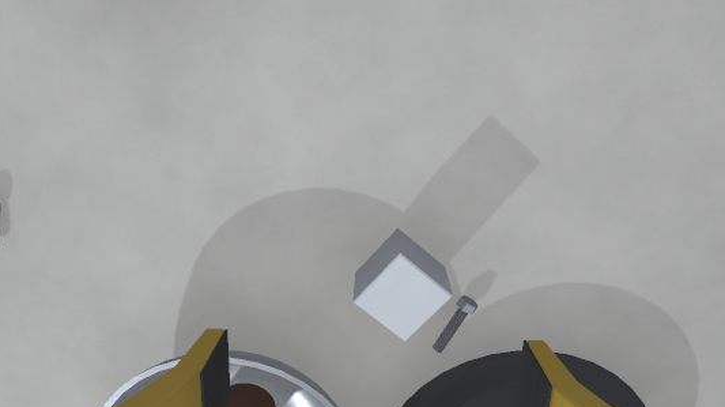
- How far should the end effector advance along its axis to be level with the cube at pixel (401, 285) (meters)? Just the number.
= 0.080
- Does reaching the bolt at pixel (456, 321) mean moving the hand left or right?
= right
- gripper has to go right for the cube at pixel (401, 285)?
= Yep
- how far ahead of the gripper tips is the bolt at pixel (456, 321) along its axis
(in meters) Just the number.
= 0.108
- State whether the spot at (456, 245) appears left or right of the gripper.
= right
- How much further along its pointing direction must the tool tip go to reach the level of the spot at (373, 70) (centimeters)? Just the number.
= 10.5
